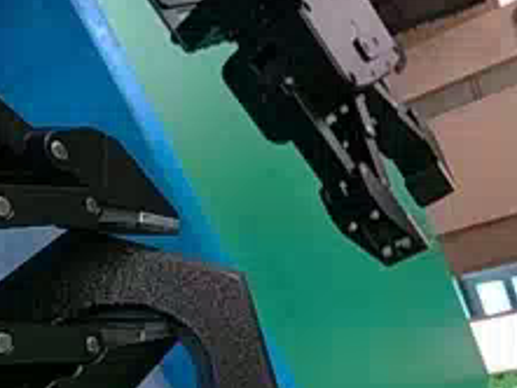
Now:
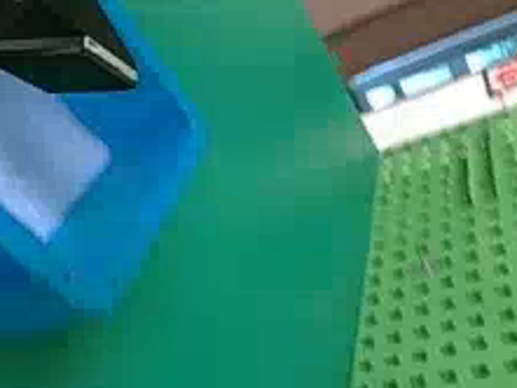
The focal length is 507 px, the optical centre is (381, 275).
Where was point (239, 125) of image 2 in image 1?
[345, 363]
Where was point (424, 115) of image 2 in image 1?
out of view
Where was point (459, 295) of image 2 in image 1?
out of view
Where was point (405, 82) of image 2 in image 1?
out of view
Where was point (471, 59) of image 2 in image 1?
out of view
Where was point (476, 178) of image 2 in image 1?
out of view
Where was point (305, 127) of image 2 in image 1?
[415, 356]
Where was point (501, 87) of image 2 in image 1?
out of view
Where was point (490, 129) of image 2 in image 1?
out of view
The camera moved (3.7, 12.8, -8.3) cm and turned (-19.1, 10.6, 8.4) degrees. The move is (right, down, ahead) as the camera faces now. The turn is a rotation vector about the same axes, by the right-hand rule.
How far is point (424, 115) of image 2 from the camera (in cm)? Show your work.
Match in image 1: out of view, so can't triangulate
Depth ≈ 160.1 cm
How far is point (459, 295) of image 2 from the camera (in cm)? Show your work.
Match in image 1: out of view, so can't triangulate
Depth ≈ 89.0 cm
